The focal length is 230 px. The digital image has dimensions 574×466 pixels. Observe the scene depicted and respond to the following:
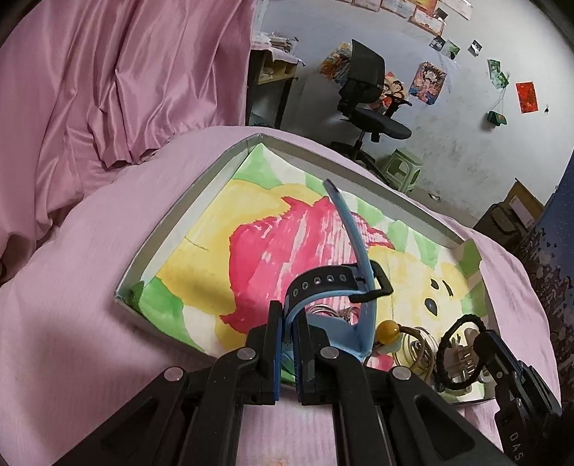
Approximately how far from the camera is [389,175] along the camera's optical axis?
69.22 inches

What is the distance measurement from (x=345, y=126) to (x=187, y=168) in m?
1.846

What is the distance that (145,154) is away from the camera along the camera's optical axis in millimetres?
440

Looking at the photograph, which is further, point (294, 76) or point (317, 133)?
point (317, 133)

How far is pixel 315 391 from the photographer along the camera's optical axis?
0.196 ft

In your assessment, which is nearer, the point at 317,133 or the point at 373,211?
the point at 373,211

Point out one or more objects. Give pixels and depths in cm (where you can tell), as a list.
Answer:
- band [447,363]
- light blue watch [366,278]: 10.4 cm
- shallow grey box [198,185]: 17.3 cm

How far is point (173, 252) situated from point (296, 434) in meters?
0.142

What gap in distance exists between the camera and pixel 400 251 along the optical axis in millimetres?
250

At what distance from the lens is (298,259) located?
0.191 m

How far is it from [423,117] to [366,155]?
0.675m

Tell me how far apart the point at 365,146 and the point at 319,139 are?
40.7cm

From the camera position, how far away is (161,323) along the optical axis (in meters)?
0.091

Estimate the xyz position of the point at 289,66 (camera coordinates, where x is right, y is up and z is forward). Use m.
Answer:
(0.020, 1.141, 1.298)

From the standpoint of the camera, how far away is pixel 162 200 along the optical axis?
196mm

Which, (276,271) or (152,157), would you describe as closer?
(276,271)

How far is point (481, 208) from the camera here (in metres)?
1.904

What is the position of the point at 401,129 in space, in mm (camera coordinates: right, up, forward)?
(781, 726, 1358)
